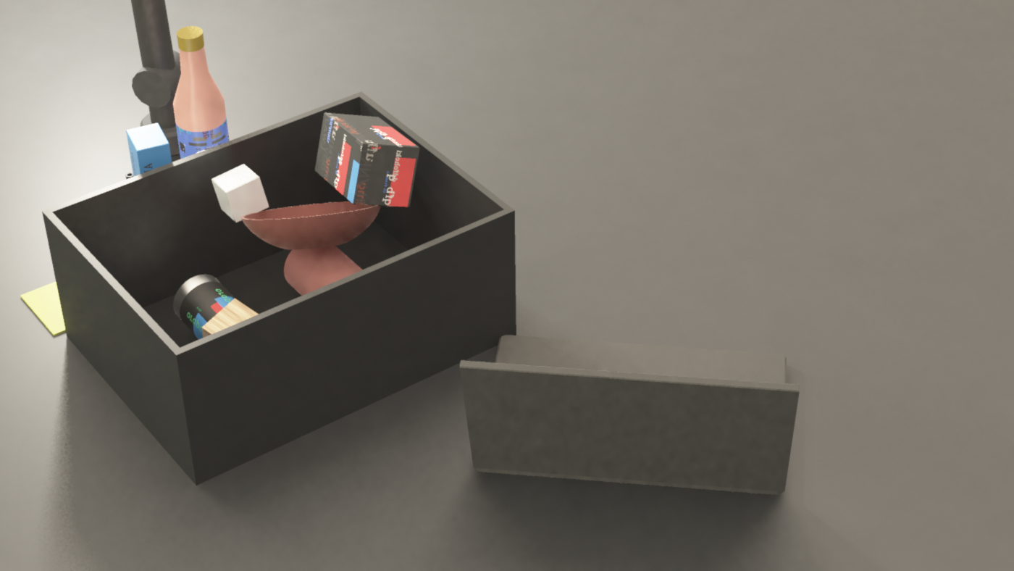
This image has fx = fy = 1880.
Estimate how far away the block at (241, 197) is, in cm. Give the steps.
Actual size: about 5.2 cm
Edges: (229, 170), (249, 213)
Size in the image = sqrt((249 - 229)^2 + (213 - 170)^2) = 47 px
Distance = focal length * actual size / size in the image = 1880 * 5.2 / 47 = 208.0 cm
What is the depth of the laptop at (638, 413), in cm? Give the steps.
Actual size: about 31.1 cm
Edges: (464, 400), (794, 425)
Size in the image = sqrt((794 - 464)^2 + (425 - 400)^2) = 331 px
Distance = focal length * actual size / size in the image = 1880 * 31.1 / 331 = 176.6 cm
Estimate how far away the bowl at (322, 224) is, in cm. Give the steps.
Actual size: about 12.9 cm
Edges: (252, 232), (373, 220)
Size in the image = sqrt((373 - 252)^2 + (232 - 220)^2) = 122 px
Distance = focal length * actual size / size in the image = 1880 * 12.9 / 122 = 198.8 cm
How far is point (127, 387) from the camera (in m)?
1.966
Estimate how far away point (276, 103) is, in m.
2.475
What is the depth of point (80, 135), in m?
2.420
